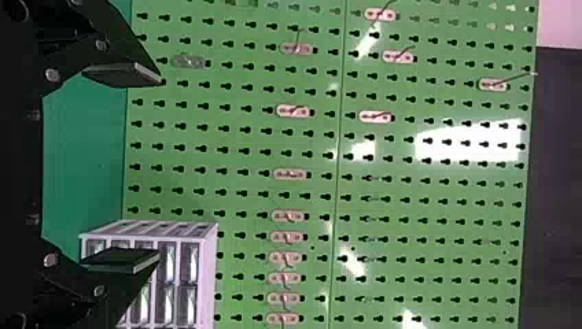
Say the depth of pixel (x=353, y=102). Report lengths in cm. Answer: 70.9
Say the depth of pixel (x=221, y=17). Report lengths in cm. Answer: 68.4
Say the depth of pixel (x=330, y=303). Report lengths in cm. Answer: 71.4
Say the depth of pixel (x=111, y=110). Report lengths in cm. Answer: 61.2
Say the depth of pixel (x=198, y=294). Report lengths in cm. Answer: 53.2
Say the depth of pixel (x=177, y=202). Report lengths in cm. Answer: 68.2
